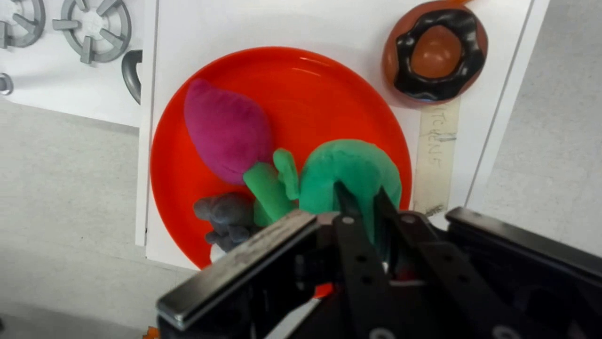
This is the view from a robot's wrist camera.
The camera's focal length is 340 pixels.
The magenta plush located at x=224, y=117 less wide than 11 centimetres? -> Yes.
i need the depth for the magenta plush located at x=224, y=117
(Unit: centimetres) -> 21.0
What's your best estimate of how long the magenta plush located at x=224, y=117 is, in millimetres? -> 67
